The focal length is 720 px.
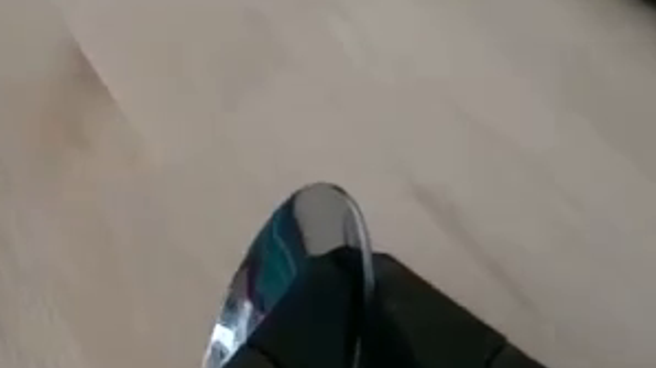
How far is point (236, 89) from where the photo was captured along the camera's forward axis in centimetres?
20.3

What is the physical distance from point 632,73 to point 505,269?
0.051 metres

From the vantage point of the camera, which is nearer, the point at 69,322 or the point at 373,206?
the point at 373,206

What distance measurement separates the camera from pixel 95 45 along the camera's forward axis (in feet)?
0.776

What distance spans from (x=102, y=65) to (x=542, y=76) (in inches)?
5.58

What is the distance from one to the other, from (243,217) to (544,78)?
0.270ft

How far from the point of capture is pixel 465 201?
0.538 feet

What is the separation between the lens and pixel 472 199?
163mm

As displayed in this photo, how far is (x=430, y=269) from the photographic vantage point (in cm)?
16.2

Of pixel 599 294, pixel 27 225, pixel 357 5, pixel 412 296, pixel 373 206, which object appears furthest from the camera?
pixel 27 225

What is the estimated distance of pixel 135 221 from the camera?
202 mm

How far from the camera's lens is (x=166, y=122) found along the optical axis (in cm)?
21.0

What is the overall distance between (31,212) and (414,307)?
171 mm

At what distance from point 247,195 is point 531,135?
73 millimetres

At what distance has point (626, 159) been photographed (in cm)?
15.3

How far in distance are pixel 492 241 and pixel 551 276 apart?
0.047ft

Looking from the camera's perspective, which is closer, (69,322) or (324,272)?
(324,272)

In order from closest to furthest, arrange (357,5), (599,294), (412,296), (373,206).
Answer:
(412,296) → (599,294) → (373,206) → (357,5)

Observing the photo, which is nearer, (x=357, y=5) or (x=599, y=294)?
(x=599, y=294)

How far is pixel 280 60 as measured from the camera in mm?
201

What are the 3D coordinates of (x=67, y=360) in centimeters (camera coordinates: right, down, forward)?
(-7.3, 4.9, 19.3)

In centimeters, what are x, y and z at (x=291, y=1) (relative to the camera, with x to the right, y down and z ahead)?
(-1.1, -5.4, 20.7)

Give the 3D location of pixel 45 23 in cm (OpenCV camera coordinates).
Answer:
(-10.5, -6.0, 25.3)
